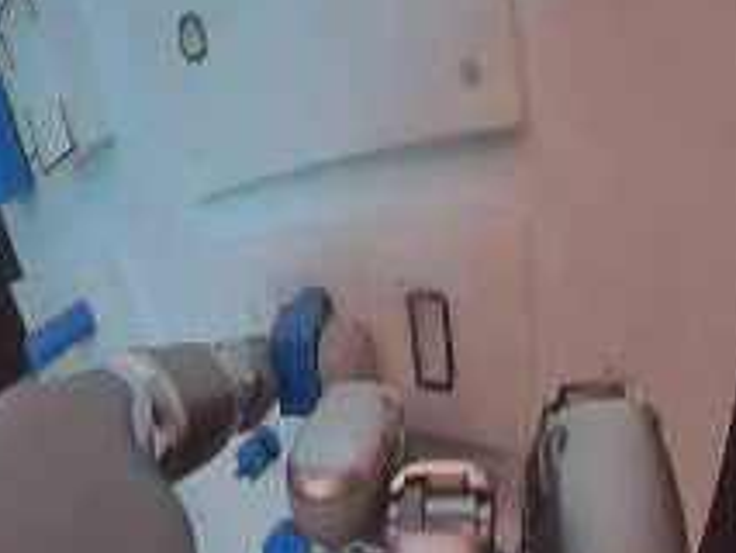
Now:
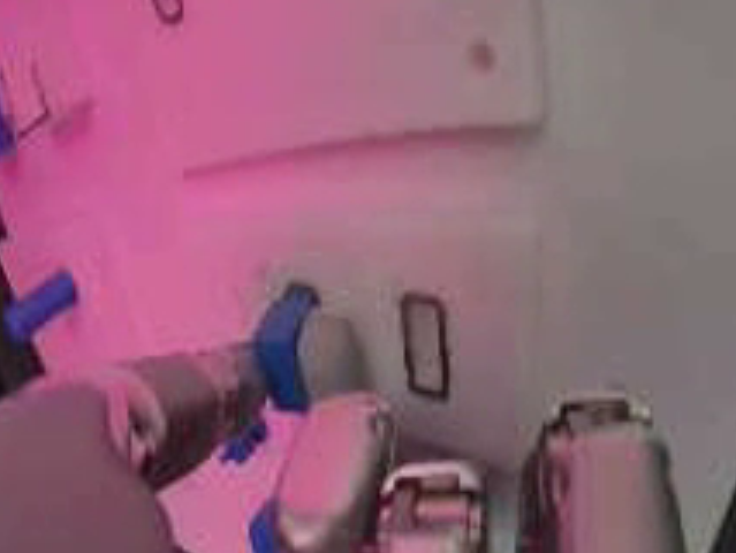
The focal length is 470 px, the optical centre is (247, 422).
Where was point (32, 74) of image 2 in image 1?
[60, 111]
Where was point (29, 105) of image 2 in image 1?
[56, 140]
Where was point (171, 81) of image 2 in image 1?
[193, 113]
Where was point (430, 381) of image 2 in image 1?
[435, 373]
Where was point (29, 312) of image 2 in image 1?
[45, 343]
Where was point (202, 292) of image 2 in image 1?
[218, 313]
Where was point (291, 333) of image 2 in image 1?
[303, 336]
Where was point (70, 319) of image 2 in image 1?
[87, 348]
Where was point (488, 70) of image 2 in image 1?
[476, 85]
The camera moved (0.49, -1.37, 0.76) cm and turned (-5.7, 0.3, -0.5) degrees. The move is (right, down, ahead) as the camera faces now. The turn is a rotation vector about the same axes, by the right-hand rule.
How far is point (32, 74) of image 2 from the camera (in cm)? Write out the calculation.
Match in image 1: (60, 111)
Lens distortion: too large to triangulate
Depth ≈ 14.5 cm
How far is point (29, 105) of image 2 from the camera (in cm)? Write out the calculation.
Match in image 1: (56, 140)
Lens distortion: too large to triangulate
Depth ≈ 15.7 cm
